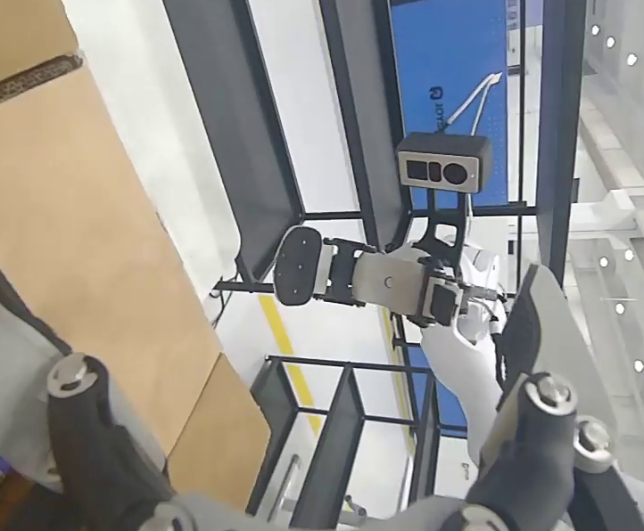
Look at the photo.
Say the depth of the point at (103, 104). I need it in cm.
23.6 centimetres
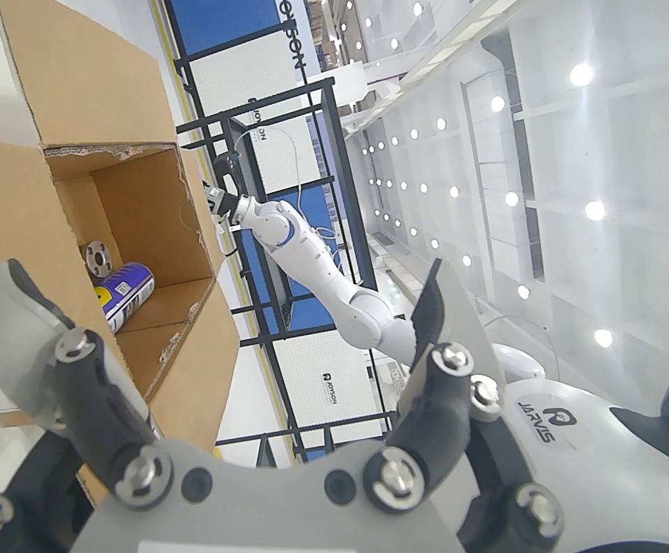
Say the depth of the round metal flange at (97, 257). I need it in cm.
41.6 centimetres
